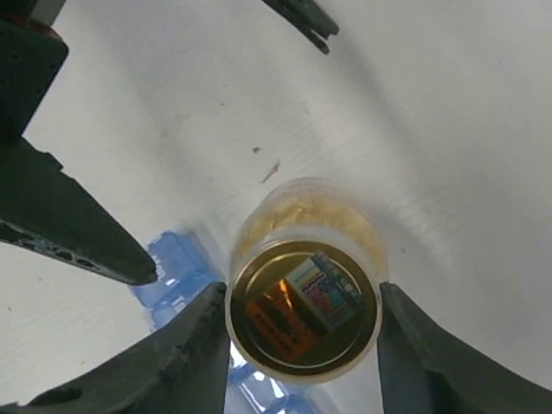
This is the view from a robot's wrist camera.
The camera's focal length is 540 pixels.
1. From pixel (164, 164), how far is pixel (370, 110) (cm)? Leave out the unit.
12.6
2. Depth reading at pixel (167, 50) (cm)? Leave out the unit.
33.9
3. What's the range from the camera to pixel (358, 145) (cm)? Leave out the unit.
29.7
4. Looking at this photo, what's the depth of pixel (370, 110) (cm)? Leave out the unit.
29.7
5. What's the as-the-crow-flies distance from pixel (173, 145) to pixel (358, 145) (cm)? Leave out the unit.
11.2
